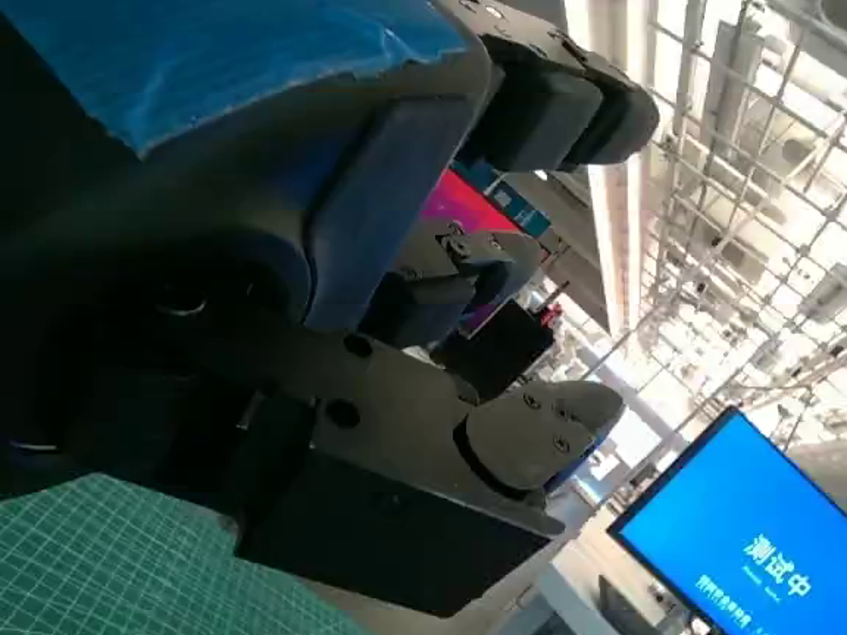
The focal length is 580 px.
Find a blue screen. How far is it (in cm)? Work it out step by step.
Location: (765, 573)
Opposite edges: (715, 627), (833, 504)
Apparent size = √((833 - 715)² + (627 - 504)²) = 170 px
Physical size ≈ 31.6 cm
Depth = focal length · physical size / apparent size = 580 · 31.6 / 170 = 107.8 cm
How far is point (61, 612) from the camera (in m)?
0.28
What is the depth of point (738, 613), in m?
1.03
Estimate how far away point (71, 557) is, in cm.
30.7
